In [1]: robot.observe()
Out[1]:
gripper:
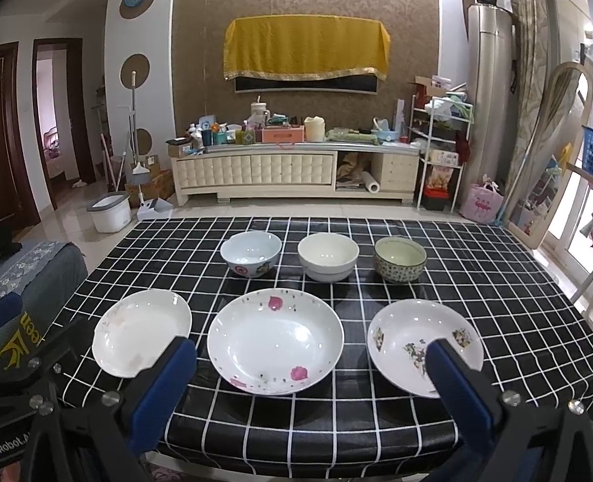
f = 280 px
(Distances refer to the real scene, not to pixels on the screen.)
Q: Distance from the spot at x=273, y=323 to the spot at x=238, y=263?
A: ~4.8 inches.
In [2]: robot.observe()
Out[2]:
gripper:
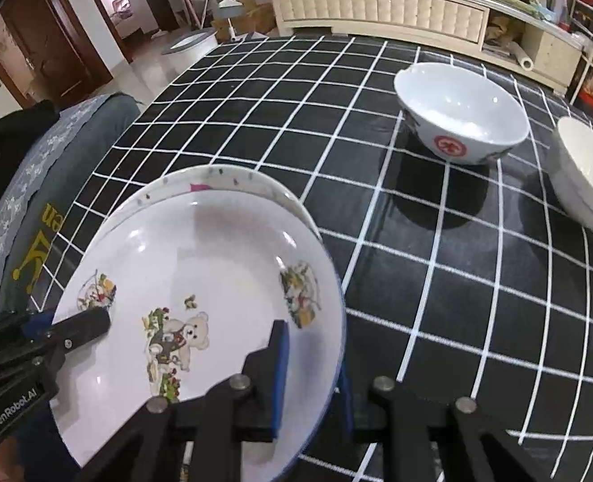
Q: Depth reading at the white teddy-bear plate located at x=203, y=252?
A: ~6.4 inches.
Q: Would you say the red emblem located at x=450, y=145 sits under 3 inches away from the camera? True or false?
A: False.
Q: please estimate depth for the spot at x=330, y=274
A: ~4.5 inches.
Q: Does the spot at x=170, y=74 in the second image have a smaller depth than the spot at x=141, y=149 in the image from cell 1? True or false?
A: True.
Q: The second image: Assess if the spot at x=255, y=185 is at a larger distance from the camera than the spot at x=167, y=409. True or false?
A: True.
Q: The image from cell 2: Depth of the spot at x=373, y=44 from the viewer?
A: ~12.6 inches.
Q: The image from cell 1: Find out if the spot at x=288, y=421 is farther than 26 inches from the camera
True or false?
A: False.
